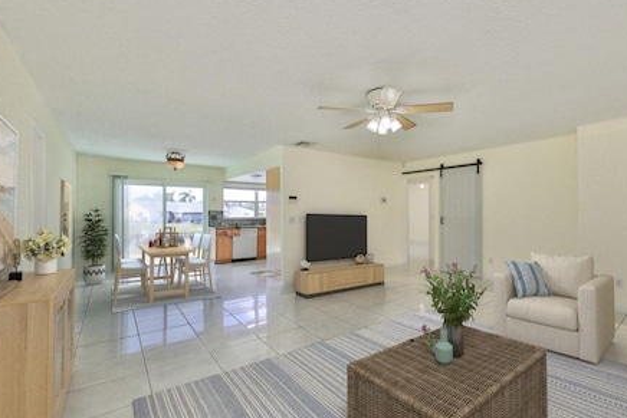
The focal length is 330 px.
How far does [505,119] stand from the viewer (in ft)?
12.2

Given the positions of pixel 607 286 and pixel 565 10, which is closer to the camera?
pixel 565 10

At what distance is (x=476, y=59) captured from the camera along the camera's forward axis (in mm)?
2226

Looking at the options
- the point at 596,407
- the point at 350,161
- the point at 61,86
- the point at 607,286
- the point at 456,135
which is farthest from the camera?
the point at 350,161

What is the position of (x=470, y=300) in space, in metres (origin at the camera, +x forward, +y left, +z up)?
(1.81, -0.93, -0.54)

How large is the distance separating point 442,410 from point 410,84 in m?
2.41

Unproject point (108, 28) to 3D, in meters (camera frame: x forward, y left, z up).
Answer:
(2.28, 1.24, 1.14)

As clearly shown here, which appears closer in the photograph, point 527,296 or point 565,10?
point 565,10

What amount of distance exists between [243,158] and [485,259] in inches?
208

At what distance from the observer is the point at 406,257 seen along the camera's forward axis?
24.6 feet

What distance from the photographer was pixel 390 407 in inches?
61.3

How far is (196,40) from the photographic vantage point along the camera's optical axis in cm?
235

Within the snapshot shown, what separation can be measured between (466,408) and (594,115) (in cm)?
388

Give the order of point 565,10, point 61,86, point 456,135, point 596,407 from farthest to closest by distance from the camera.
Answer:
1. point 456,135
2. point 61,86
3. point 596,407
4. point 565,10

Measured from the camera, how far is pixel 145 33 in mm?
2310

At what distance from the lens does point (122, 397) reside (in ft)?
8.54

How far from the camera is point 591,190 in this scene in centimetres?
372

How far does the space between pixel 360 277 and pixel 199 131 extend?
335 centimetres

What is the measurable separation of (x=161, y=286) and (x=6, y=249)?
13.3ft

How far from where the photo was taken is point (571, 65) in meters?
2.20

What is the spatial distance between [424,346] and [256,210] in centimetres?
816

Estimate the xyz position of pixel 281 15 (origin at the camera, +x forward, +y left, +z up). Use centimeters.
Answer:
(194, 16, 113)
